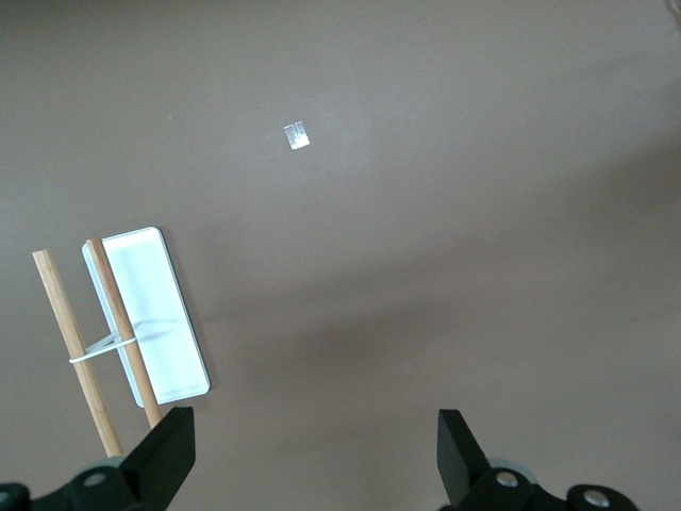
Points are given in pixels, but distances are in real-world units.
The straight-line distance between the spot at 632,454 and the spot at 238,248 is 643 millimetres.
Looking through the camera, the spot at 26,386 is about 578 millimetres away.
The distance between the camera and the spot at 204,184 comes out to 534 millimetres.
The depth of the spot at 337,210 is 540 millimetres.
